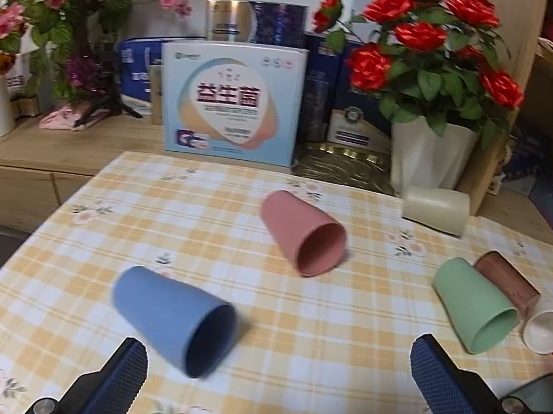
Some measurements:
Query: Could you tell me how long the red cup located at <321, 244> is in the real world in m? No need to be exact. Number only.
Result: 0.12
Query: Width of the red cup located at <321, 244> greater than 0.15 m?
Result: no
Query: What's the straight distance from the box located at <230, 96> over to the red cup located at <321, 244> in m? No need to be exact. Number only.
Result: 0.35
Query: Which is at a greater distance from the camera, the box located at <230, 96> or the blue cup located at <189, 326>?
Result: box
